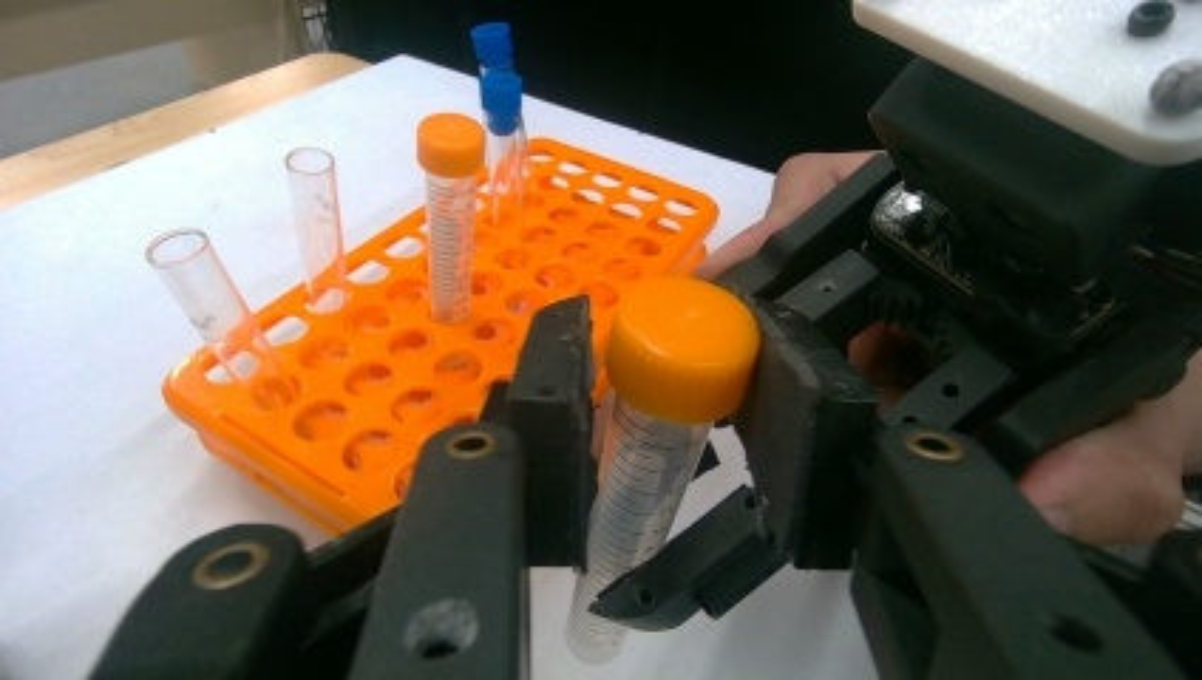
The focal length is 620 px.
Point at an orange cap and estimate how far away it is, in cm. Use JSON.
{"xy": [681, 352], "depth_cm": 8.7}
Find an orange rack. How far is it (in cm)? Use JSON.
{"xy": [395, 372], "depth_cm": 22.5}
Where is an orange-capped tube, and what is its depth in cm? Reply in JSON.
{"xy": [449, 131], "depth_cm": 18.9}
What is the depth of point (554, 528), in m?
0.079
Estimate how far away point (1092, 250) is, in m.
0.090
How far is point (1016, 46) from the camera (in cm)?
8.0
